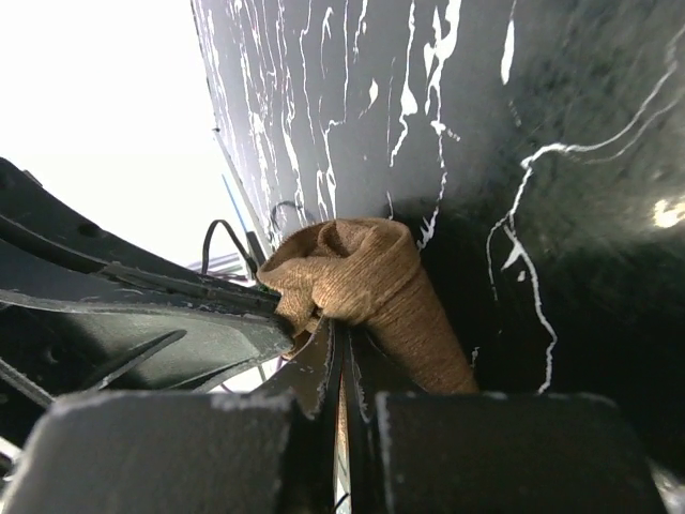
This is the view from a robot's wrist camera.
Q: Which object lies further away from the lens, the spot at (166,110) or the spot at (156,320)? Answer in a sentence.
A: That's the spot at (166,110).
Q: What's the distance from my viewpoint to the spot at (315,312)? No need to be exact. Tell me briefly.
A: Somewhere near 13 centimeters.
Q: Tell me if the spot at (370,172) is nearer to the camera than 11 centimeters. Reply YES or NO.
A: NO
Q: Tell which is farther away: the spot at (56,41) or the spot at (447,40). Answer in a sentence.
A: The spot at (56,41), it's more distant.
